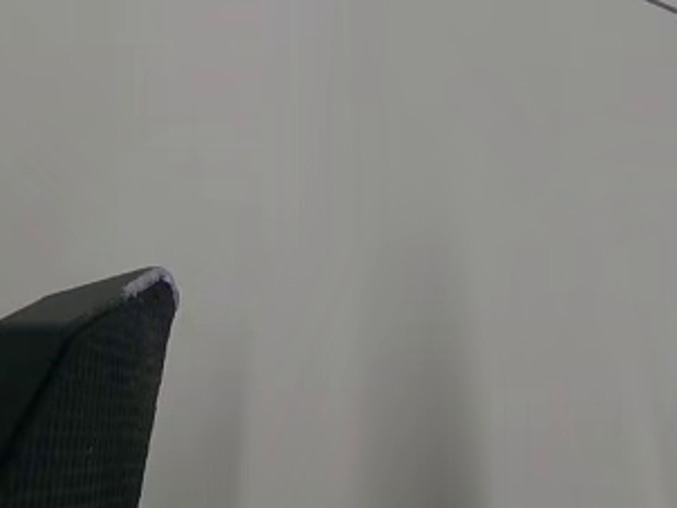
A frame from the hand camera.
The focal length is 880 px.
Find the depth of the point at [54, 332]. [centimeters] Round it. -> Roughly 7 cm.
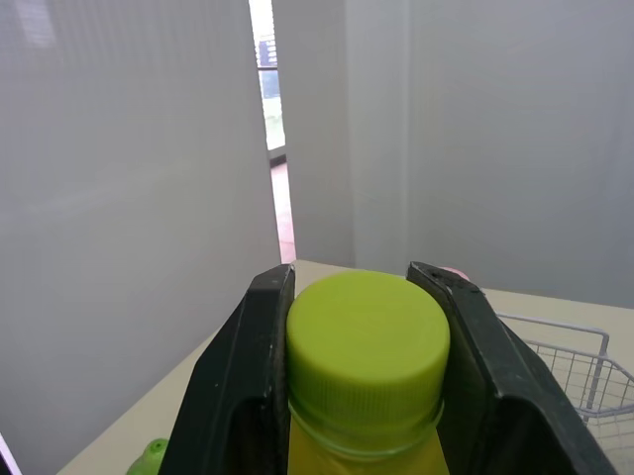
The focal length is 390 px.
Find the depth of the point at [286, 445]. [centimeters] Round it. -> Roughly 6 cm.
